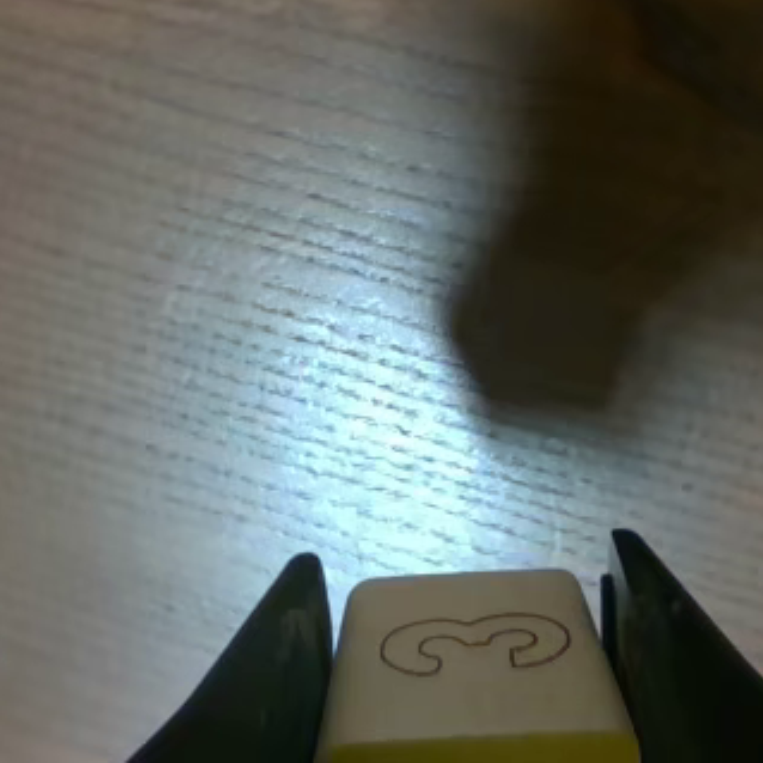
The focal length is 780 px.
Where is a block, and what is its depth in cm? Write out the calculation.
Location: (469, 680)
Opposite edges: (336, 667), (608, 667)
Apparent size = 608 - 336 = 272 px
Actual size: about 2.7 cm
Distance from the camera = focal length * actual size / apparent size = 780 * 2.7 / 272 = 7.7 cm
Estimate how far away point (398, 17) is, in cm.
10.9
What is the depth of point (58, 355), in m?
0.14
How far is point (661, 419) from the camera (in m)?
0.12
